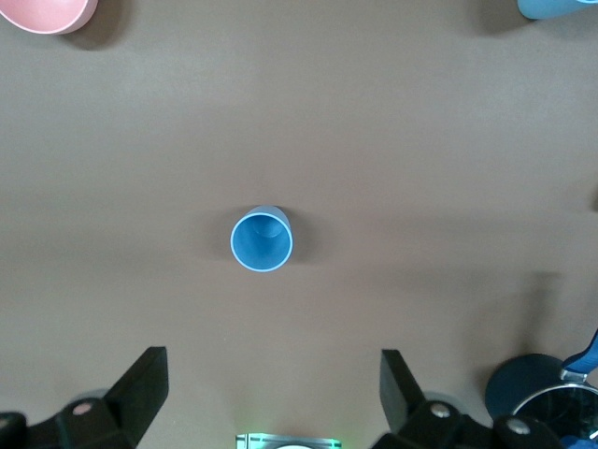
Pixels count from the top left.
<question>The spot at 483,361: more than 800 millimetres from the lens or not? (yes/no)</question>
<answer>No.</answer>
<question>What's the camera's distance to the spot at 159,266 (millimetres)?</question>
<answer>587 millimetres.</answer>
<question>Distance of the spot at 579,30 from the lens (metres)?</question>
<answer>0.48 metres.</answer>
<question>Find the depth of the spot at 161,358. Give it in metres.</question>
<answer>0.14 metres.</answer>
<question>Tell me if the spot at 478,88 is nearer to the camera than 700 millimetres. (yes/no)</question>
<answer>Yes.</answer>
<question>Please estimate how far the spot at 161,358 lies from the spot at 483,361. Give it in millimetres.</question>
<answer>629 millimetres.</answer>
